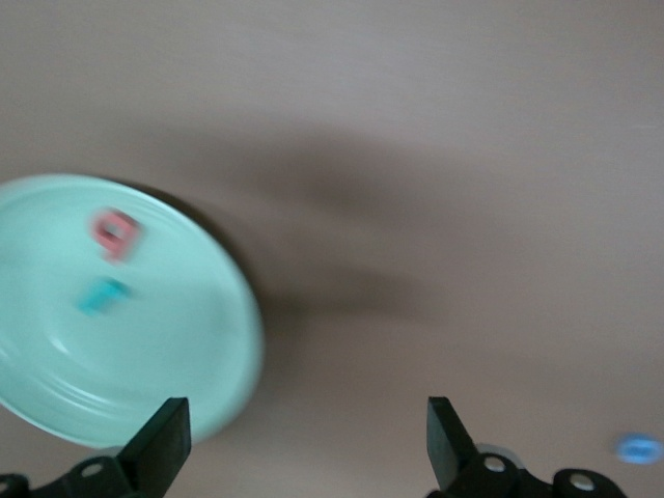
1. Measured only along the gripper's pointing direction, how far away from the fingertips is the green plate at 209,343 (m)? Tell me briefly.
0.117 m more.
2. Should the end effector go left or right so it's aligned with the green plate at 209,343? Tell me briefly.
It's left for the green plate at 209,343.
